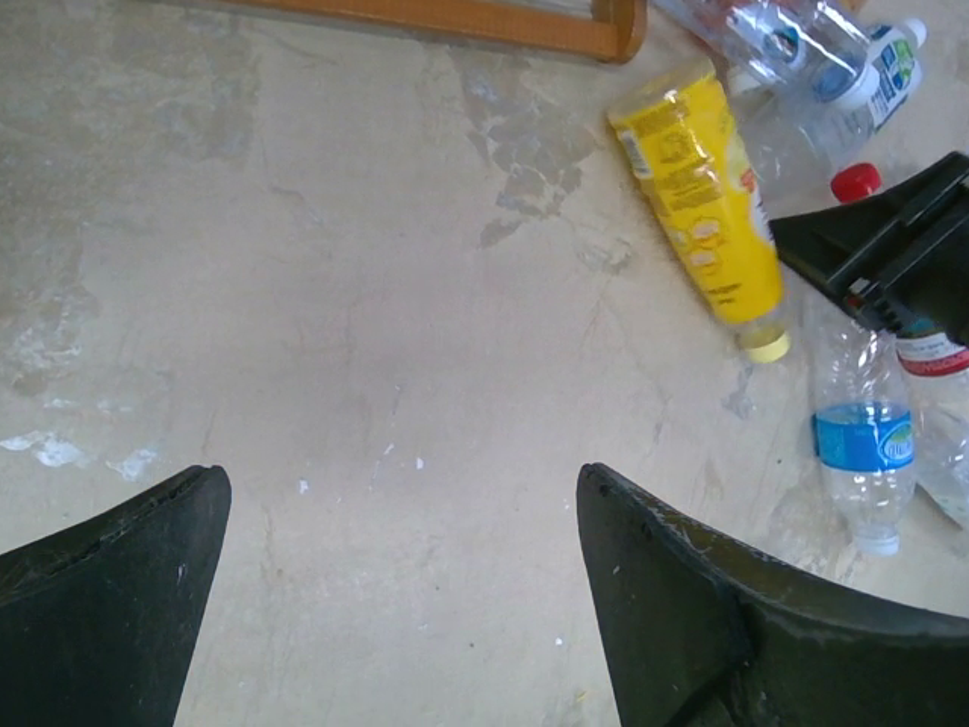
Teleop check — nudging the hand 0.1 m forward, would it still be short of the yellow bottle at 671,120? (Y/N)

Y

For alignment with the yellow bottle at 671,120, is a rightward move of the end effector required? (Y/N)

Y

